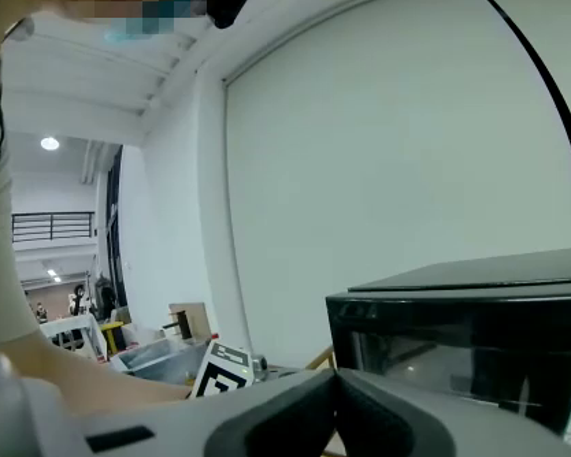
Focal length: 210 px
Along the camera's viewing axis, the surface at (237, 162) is 136 cm out.
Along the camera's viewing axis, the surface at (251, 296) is 122 cm out.
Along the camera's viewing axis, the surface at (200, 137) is 135 cm out.
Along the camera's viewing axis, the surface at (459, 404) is 4 cm out.
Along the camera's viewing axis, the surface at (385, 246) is 75 cm out.
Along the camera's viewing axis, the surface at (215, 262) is 122 cm out.
